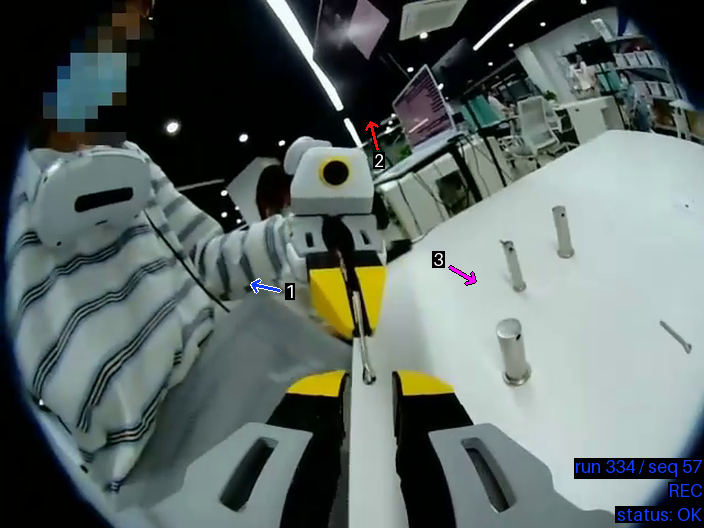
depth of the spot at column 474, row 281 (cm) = 30.1
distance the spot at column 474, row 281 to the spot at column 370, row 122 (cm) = 563.2
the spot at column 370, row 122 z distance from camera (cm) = 473.2
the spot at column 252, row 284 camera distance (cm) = 32.3
